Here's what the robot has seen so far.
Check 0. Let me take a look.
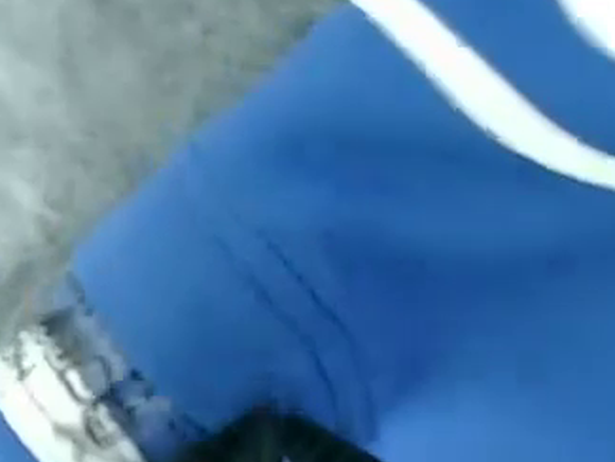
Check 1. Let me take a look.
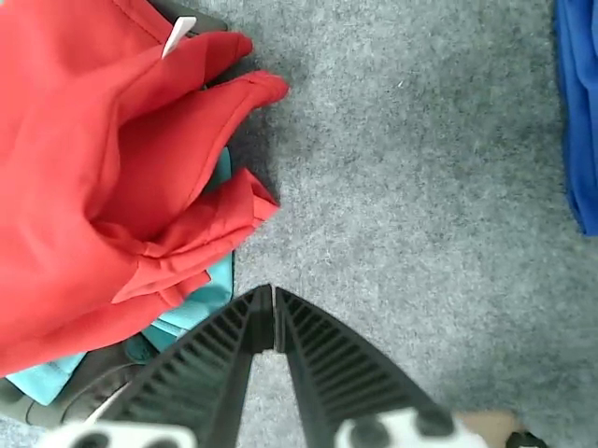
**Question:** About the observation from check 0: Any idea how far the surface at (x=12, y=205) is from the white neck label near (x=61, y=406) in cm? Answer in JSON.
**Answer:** {"estimate_cm": 3.3}

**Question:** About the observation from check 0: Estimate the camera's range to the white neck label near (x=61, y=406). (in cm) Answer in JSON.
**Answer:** {"estimate_cm": 11.2}

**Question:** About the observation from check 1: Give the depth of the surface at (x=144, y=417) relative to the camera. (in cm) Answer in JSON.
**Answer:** {"estimate_cm": 7.7}

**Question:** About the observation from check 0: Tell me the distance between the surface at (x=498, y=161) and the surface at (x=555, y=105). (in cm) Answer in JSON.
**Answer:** {"estimate_cm": 1.0}

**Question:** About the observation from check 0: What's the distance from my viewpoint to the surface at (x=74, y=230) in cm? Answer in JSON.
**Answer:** {"estimate_cm": 12.8}

